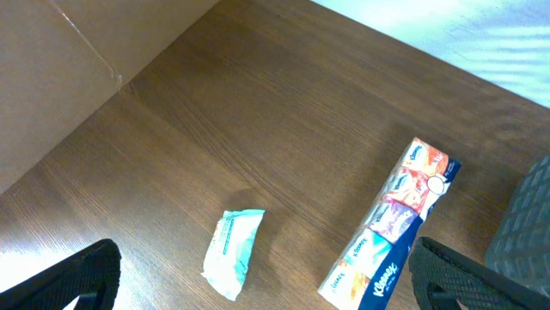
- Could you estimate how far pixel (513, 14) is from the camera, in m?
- Approximately 0.421 metres
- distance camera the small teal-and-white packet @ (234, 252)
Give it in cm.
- Approximately 38.7 centimetres
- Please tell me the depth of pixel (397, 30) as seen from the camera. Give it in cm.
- Approximately 56.2 centimetres
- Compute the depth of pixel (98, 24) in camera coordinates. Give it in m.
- Approximately 0.474 metres
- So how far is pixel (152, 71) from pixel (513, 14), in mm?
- Approximately 647 millimetres
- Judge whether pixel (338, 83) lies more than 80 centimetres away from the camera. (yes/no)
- No
